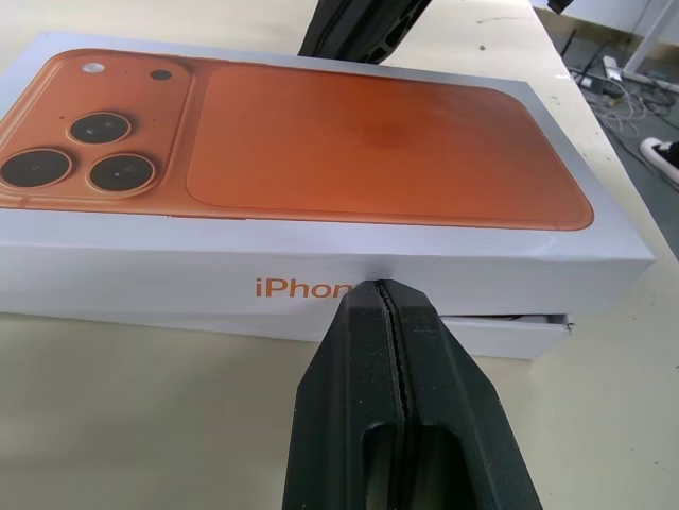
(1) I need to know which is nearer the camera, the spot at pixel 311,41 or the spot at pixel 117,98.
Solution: the spot at pixel 117,98
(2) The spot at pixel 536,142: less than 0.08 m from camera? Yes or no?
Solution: no
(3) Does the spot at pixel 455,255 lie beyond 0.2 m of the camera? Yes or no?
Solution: no
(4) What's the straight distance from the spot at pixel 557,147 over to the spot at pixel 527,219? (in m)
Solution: 0.046 m
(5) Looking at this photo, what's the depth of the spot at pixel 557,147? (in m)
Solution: 0.137 m
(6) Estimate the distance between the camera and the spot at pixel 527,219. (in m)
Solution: 0.107 m
